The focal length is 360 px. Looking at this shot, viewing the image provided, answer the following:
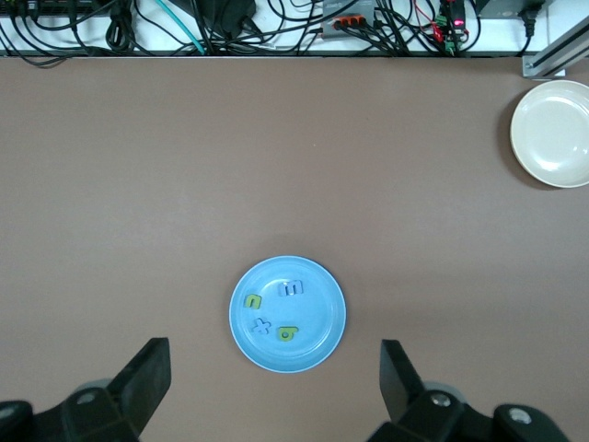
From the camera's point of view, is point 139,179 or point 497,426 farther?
point 139,179

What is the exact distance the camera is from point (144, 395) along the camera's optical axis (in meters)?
0.12

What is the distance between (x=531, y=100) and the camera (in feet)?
2.19

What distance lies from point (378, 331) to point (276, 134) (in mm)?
401

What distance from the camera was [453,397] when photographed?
0.10 meters

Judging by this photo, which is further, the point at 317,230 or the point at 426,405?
the point at 317,230

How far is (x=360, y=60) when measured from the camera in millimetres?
672

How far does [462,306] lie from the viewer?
64.6cm

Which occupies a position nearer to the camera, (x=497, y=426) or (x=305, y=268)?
(x=497, y=426)

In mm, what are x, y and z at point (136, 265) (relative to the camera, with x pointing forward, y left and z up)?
(634, 287, -72)

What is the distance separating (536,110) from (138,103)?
2.450 ft

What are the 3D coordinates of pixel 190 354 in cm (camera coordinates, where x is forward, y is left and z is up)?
(62.7, 18.8, -22.8)

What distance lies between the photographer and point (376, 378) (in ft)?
2.08

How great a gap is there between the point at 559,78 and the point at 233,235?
2.283 ft

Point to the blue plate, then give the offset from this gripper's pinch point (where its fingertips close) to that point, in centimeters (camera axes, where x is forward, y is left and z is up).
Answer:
(321, 308), offset (46.8, -5.3, -8.6)

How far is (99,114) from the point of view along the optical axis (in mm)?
650

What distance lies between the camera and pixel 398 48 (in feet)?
2.20

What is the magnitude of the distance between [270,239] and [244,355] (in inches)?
8.26
